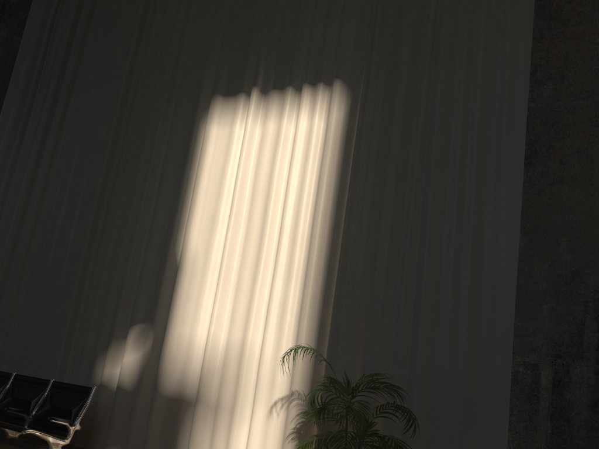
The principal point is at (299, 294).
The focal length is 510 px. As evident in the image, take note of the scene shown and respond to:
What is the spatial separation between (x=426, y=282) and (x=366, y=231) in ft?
2.64

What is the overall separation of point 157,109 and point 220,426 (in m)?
4.18

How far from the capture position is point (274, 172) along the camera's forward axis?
18.5ft

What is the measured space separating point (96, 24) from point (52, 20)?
1.00 m

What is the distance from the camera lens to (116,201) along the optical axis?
21.6 ft

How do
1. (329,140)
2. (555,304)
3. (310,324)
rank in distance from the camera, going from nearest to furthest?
(555,304)
(310,324)
(329,140)

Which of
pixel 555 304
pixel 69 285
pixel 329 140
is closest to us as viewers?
pixel 555 304

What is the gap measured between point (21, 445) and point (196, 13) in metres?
5.61

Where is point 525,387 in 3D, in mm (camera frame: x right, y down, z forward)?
(1895, 788, 4309)

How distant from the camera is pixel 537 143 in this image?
186 inches

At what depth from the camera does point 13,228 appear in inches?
286

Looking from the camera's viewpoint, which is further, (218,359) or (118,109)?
(118,109)

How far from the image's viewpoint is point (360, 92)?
5475 mm

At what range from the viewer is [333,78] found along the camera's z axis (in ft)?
18.6

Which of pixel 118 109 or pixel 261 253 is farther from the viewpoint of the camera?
pixel 118 109

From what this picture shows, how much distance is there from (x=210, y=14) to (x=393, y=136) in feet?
10.9

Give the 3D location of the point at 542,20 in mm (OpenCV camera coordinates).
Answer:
(2355, -2655, 4982)

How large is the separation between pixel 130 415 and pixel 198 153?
3.19 metres

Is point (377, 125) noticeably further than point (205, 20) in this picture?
No

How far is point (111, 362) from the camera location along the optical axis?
600 cm

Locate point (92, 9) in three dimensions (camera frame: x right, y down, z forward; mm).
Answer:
(-3124, -4307, 7766)

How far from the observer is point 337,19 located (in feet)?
19.2

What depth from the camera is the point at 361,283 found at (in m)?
4.97
